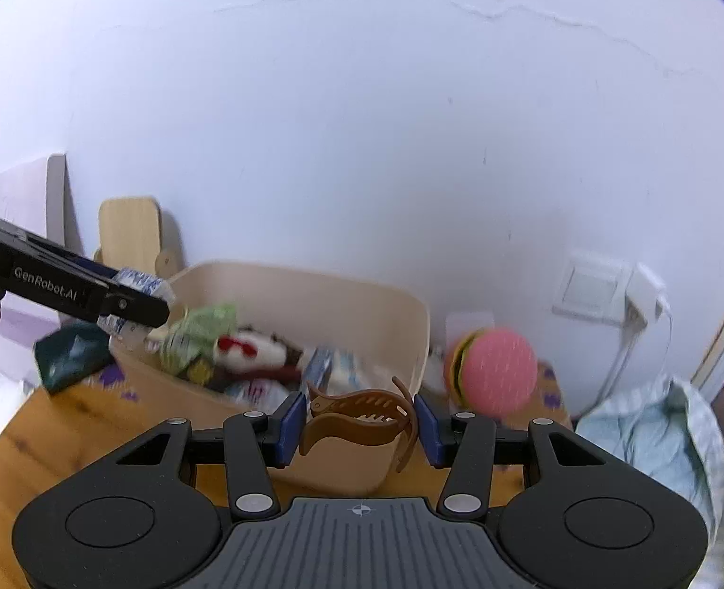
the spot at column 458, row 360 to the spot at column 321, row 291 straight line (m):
0.173
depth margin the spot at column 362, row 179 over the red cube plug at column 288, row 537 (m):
no red cube plug visible
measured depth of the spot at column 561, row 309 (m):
0.438
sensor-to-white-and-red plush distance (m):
0.307
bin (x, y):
column 401, row 313
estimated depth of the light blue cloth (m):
0.338
